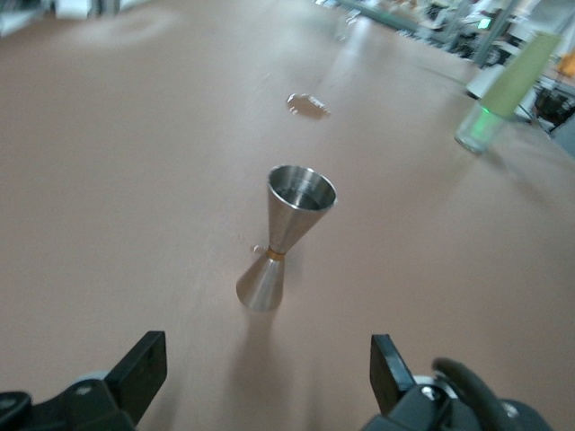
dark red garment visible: 0
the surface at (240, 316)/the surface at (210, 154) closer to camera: The surface at (240, 316)
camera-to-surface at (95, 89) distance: 46 cm
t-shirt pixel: Not visible
